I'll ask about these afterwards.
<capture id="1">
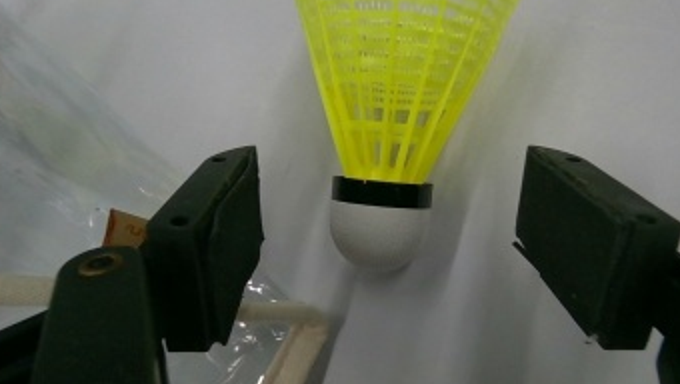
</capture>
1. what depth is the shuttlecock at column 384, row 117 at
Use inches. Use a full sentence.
Seen from the camera, the shuttlecock at column 384, row 117 lies at a depth of 3.6 inches.
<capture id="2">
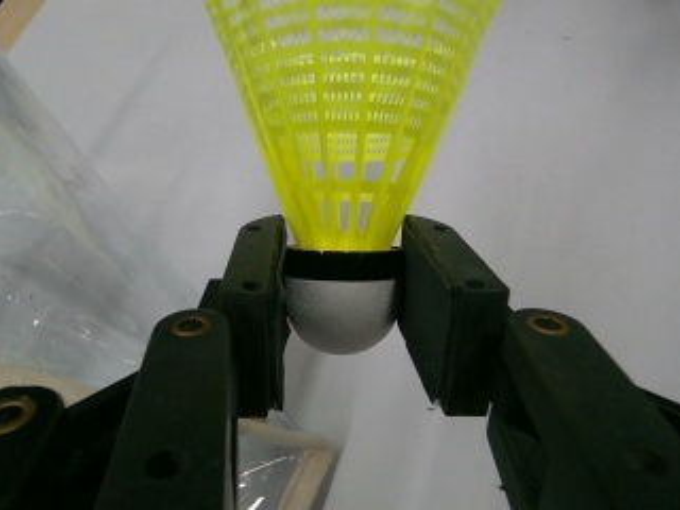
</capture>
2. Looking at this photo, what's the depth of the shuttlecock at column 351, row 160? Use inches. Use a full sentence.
The range from the camera to the shuttlecock at column 351, row 160 is 3.5 inches.
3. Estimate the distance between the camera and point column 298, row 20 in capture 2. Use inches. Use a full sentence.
Seen from the camera, point column 298, row 20 in capture 2 lies at a depth of 3.1 inches.
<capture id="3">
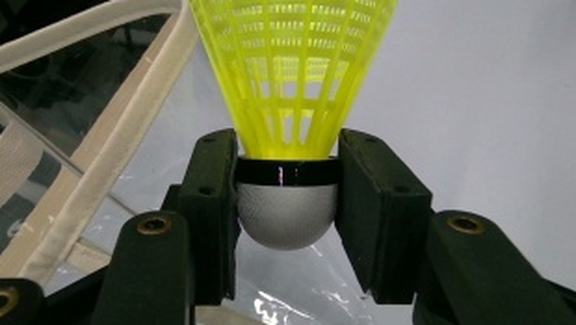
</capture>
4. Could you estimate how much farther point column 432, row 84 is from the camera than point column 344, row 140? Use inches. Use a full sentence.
The depth of point column 432, row 84 exceeds that of point column 344, row 140 by 9.4 inches.
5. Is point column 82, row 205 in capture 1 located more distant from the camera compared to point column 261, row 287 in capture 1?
yes
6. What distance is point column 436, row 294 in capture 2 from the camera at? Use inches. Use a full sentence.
From the lens, point column 436, row 294 in capture 2 is about 3.3 inches away.
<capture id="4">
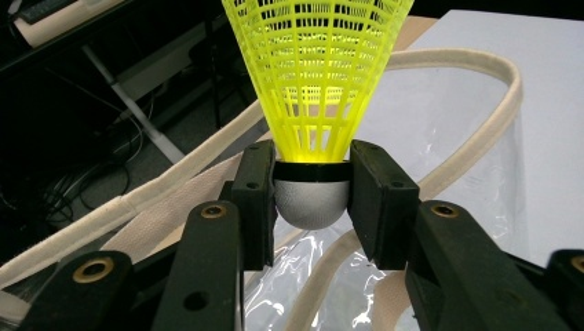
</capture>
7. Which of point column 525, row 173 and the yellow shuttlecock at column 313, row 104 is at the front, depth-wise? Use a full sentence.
Between point column 525, row 173 and the yellow shuttlecock at column 313, row 104, the one more in the foreground is the yellow shuttlecock at column 313, row 104.
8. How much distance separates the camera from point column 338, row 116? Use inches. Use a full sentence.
The z-distance from the camera to point column 338, row 116 is 3.7 inches.
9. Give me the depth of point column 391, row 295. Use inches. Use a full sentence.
Relative to the camera, point column 391, row 295 sits at a depth of 5.7 inches.
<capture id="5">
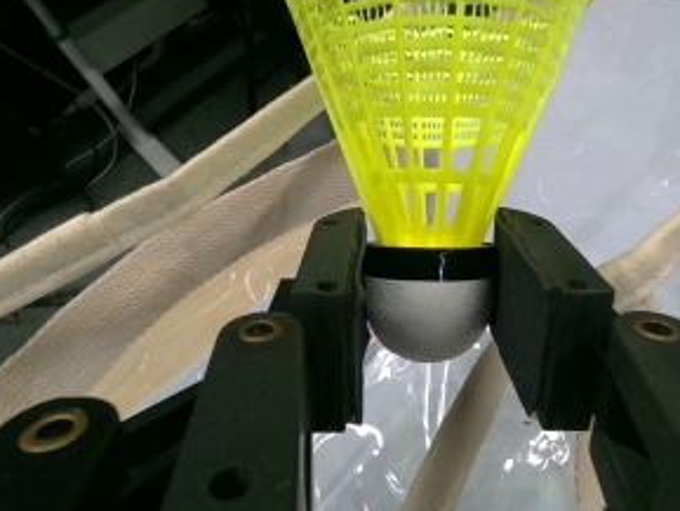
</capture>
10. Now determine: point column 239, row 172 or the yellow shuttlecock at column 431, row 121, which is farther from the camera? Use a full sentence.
Between point column 239, row 172 and the yellow shuttlecock at column 431, row 121, the one lying at greater depth is point column 239, row 172.
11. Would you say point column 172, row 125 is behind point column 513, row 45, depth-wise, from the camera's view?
yes
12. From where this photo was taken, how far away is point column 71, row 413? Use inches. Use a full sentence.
The estimated depth of point column 71, row 413 from the camera is 2.6 inches.
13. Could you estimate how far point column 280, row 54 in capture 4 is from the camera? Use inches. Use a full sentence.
Point column 280, row 54 in capture 4 appears at a camera distance of 3.4 inches.
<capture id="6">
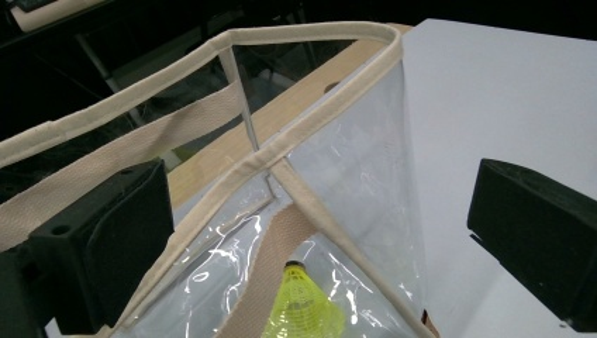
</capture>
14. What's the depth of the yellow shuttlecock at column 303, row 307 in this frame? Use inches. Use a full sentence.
The z-distance from the camera to the yellow shuttlecock at column 303, row 307 is 10.2 inches.
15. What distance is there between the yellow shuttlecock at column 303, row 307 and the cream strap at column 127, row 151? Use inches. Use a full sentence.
The vector from the yellow shuttlecock at column 303, row 307 to the cream strap at column 127, row 151 has a length of 7.4 inches.
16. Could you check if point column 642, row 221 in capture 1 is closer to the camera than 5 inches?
yes
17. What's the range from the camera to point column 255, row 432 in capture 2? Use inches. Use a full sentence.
Point column 255, row 432 in capture 2 lies at roughly 5.8 inches from the camera.
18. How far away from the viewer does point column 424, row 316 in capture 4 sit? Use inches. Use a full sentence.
The distance between the lens and point column 424, row 316 in capture 4 is 2.7 inches.
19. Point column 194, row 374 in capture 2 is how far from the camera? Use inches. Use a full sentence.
Measured from the camera, point column 194, row 374 in capture 2 is 2.4 inches away.
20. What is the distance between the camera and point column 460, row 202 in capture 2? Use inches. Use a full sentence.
Point column 460, row 202 in capture 2 appears at a camera distance of 8.4 inches.
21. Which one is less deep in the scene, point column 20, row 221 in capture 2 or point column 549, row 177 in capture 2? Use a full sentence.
Of point column 20, row 221 in capture 2 and point column 549, row 177 in capture 2, the lower depth value goes to point column 549, row 177 in capture 2.
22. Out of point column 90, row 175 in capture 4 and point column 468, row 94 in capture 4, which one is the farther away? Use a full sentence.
Comparing point column 468, row 94 in capture 4 and point column 90, row 175 in capture 4, the more distant object is point column 90, row 175 in capture 4.
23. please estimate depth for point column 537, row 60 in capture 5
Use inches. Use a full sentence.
The camera is separated from point column 537, row 60 in capture 5 by 3.3 inches.
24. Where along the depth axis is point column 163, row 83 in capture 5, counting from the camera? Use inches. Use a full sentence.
In camera coordinates, point column 163, row 83 in capture 5 has a depth of 66.8 inches.
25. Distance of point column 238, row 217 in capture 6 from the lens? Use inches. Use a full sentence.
Measured from the camera, point column 238, row 217 in capture 6 is 13.7 inches away.
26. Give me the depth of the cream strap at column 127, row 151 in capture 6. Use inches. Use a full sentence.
From where the picture was taken, the cream strap at column 127, row 151 in capture 6 is about 8.7 inches away.
